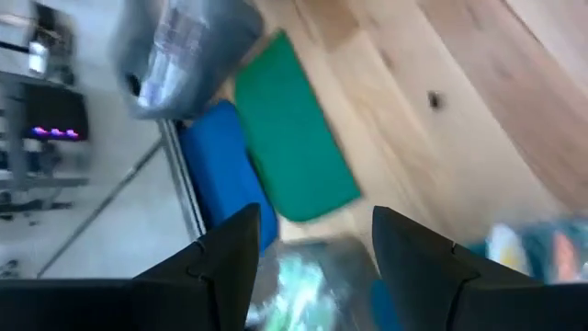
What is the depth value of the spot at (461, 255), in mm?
roughly 68 millimetres
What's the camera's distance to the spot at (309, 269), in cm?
roughly 20.2 centimetres
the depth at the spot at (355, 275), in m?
roughly 0.225 metres
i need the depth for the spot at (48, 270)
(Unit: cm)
roughly 372.1 centimetres
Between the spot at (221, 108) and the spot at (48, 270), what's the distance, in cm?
roughly 472.6 centimetres
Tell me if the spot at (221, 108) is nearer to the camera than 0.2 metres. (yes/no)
no
